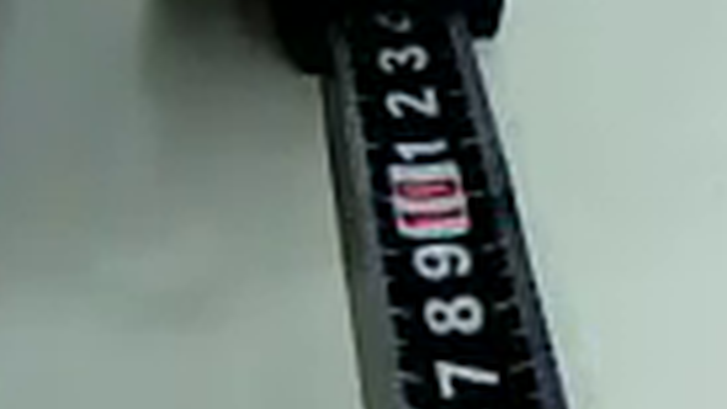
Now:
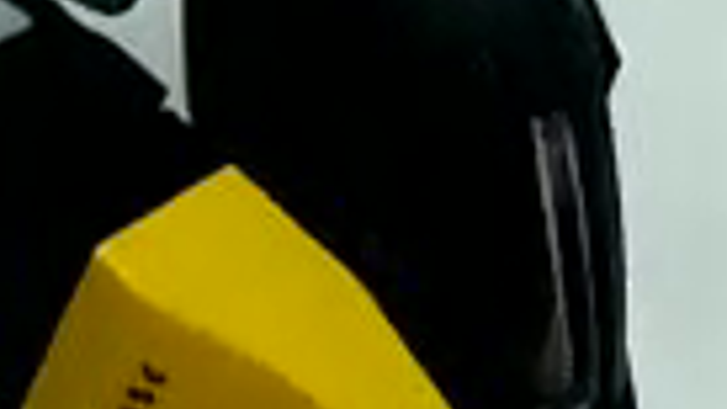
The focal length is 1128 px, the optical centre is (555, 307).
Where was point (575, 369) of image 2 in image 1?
out of view
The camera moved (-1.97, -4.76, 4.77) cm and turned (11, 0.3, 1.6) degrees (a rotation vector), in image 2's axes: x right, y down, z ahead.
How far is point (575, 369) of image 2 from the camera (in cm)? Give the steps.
Match in image 1: out of view, so can't triangulate
Estimated depth: about 11.7 cm
